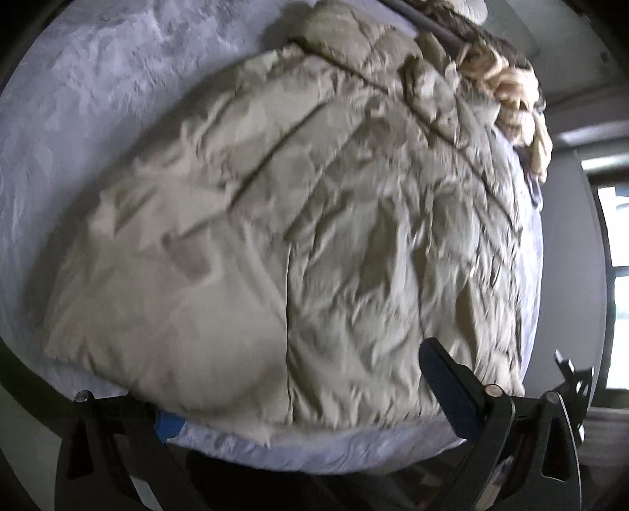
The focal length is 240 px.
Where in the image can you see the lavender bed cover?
[79,98]

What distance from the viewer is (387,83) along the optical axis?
0.201 metres

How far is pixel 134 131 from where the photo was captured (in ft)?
0.350

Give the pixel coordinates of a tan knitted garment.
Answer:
(511, 98)

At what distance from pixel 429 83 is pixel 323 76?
0.177 metres

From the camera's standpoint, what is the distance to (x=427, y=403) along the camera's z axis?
0.135 m

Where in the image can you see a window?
(617, 283)

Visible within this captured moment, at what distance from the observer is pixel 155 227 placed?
0.089 m

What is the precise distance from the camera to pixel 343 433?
11.3cm

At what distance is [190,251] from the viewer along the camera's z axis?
98mm

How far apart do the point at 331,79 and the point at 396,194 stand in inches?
4.93

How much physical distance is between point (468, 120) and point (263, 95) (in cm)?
31.9

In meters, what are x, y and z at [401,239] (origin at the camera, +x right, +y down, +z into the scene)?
(0.061, -0.020, 0.160)

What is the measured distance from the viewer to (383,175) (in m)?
0.170

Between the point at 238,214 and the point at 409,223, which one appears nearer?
the point at 238,214

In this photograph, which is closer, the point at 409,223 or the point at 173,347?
the point at 173,347

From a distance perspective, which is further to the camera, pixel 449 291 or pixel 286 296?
pixel 449 291

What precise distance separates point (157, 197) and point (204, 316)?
59 millimetres

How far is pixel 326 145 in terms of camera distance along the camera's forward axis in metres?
0.157

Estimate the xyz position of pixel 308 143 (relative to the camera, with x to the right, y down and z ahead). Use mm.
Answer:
(-4, -85, 150)

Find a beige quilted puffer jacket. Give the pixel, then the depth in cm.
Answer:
(299,220), 13.4 cm
